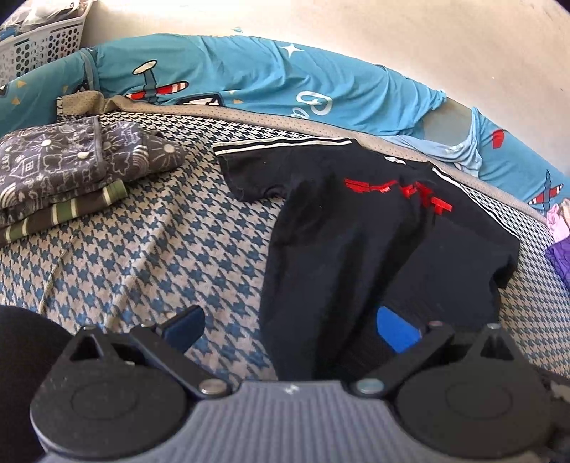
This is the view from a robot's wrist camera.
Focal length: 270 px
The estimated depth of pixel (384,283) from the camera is 25.5 centimetres.
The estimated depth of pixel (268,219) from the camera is 32.3 centimetres.
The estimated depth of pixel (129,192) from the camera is 30.6 centimetres.
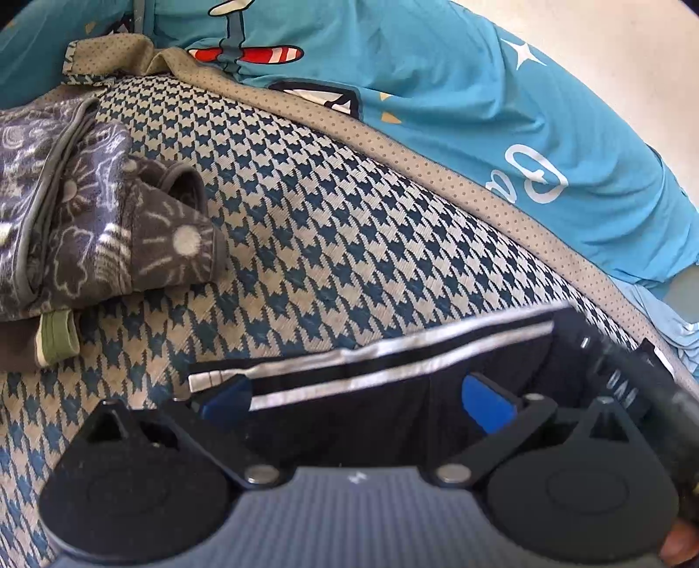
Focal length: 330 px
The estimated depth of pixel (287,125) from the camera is 28.3 centimetres.
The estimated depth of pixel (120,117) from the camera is 22.5 centimetres.
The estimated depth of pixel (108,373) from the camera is 14.1 centimetres.
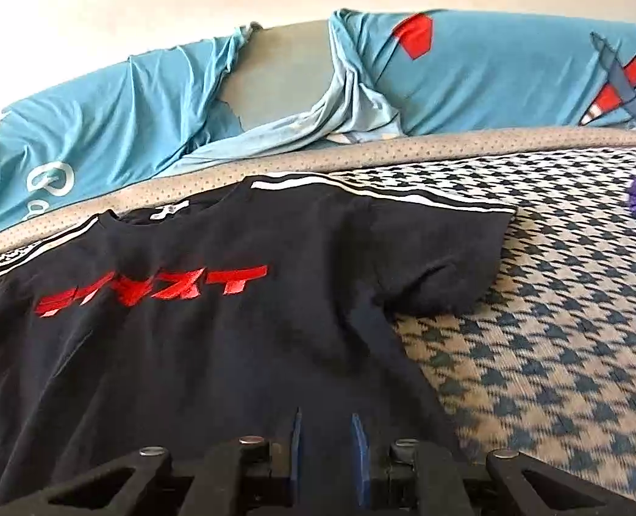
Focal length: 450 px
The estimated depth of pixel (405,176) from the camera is 44.5 centimetres.
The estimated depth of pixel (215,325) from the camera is 29.5 centimetres.
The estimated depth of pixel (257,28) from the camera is 50.7 centimetres.
